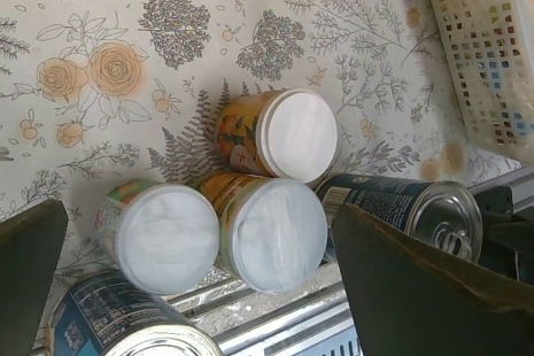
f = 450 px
1. Moving a pointer leftward across the image, is the tall can at (438, 213) reached after the plastic lid at (168, 246)?
no
2. Would moving the tall can at (438, 213) rightward in the camera view bring it horizontally closer to the plastic lid at (168, 246)?
no
